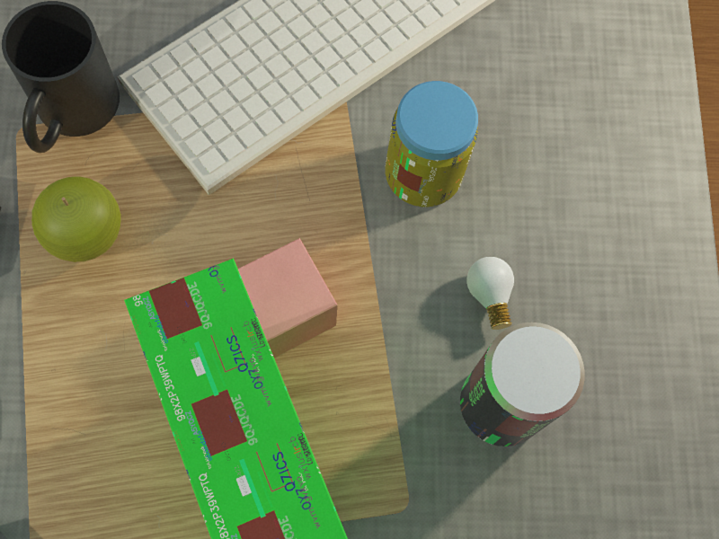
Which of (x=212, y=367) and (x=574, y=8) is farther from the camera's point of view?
(x=574, y=8)

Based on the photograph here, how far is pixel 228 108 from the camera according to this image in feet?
2.56

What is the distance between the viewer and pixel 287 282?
69.1cm

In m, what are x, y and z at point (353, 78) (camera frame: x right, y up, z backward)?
(-0.005, 0.161, -0.799)

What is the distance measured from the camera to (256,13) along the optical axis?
0.81 meters

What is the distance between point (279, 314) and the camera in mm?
683

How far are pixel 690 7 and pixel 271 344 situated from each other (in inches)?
53.67

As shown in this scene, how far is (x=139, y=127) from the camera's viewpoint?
2.597ft

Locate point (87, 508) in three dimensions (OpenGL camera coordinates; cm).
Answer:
(-19.9, -17.5, -69.1)

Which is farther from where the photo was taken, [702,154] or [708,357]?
[702,154]

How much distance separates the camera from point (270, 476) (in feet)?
1.60

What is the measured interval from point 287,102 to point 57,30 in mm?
191

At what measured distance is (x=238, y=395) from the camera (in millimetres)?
499

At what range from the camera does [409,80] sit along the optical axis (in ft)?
2.69

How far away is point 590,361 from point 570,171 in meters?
0.16

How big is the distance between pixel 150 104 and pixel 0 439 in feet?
0.95

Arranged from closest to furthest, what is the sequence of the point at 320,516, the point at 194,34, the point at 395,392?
the point at 320,516
the point at 395,392
the point at 194,34

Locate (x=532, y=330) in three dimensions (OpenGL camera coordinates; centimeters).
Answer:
(11.4, -4.0, -62.4)

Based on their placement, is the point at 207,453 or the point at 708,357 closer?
the point at 207,453

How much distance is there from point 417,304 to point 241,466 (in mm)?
296

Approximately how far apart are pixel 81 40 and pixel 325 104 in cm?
20.4

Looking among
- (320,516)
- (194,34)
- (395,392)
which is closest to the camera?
(320,516)

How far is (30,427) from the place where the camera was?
709 millimetres
